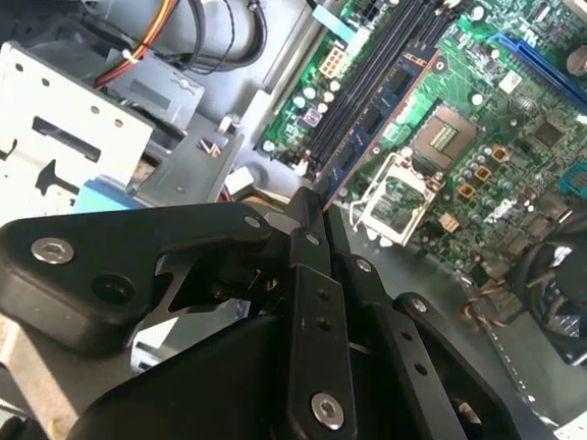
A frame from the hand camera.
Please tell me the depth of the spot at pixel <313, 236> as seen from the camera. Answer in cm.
12.6 cm

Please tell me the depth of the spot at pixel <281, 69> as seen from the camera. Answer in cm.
30.7 cm

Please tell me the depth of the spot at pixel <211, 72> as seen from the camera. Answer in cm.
30.8 cm

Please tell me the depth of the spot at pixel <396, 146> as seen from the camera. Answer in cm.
31.8 cm

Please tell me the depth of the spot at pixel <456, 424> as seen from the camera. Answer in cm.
7.0 cm

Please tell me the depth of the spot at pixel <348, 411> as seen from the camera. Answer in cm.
6.4 cm

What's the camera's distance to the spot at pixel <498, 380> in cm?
9.3 cm

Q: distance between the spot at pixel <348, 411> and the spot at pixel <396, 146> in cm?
27.9 cm

